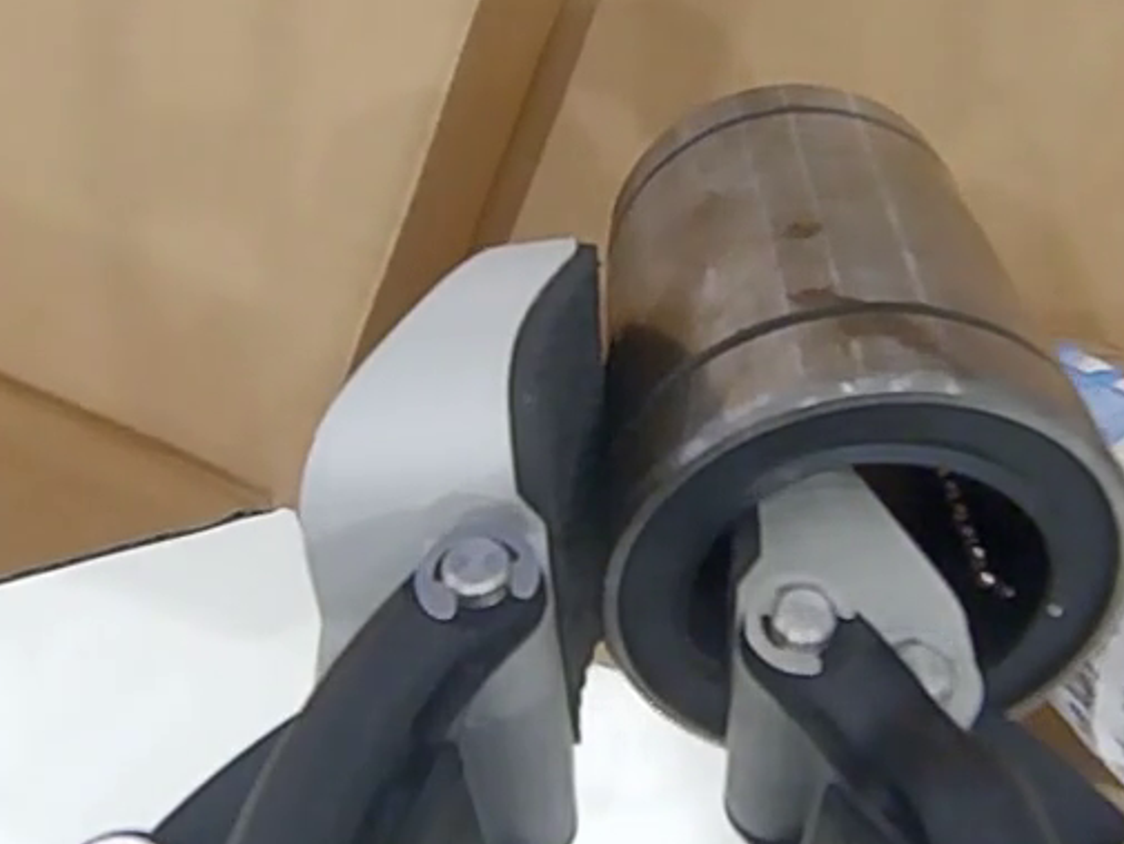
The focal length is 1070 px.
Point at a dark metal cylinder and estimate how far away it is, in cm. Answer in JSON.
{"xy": [813, 324], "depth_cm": 11.0}
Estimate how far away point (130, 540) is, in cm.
14.7
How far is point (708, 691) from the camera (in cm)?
12.1
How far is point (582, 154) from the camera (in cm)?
22.7
